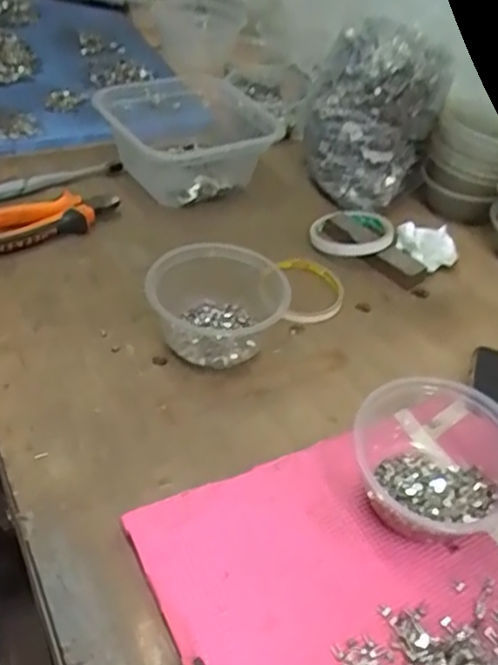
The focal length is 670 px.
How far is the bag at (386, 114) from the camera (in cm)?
75.1
